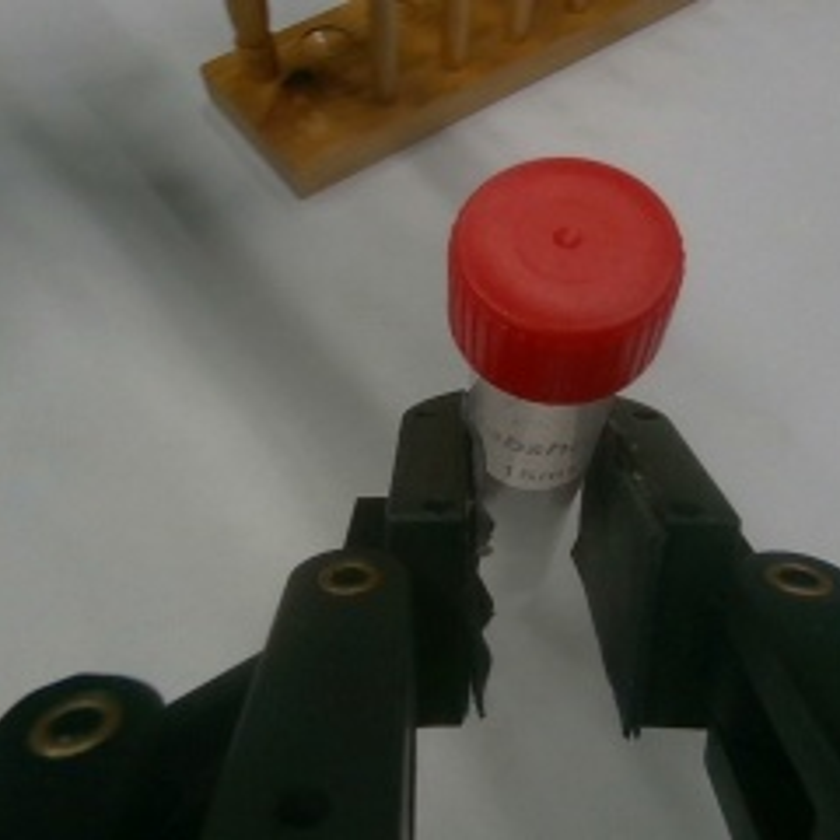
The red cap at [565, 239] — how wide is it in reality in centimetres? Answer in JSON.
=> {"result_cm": 2.0}
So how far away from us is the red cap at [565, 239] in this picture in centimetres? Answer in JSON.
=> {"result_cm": 6.5}
